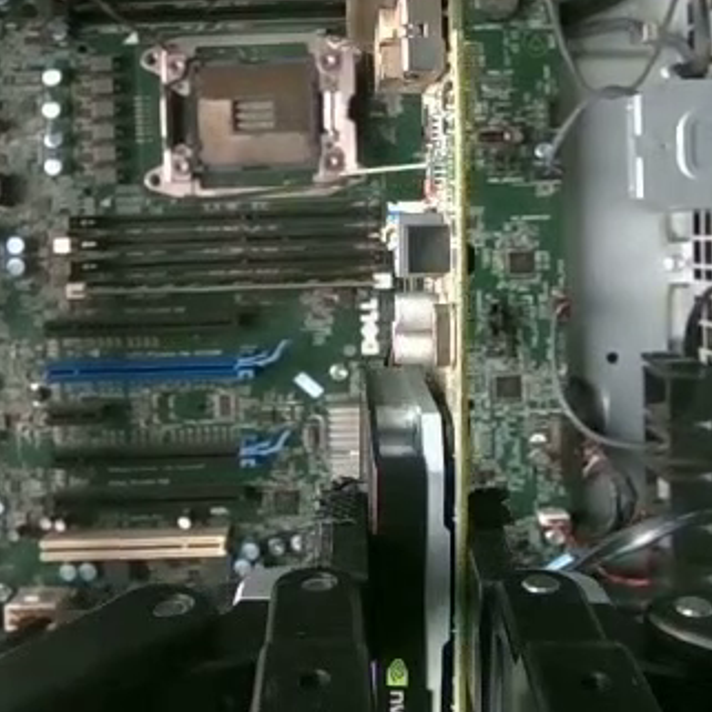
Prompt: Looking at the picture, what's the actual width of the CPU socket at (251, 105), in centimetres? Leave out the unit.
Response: 8.6

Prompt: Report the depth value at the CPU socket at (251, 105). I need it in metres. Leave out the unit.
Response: 0.405

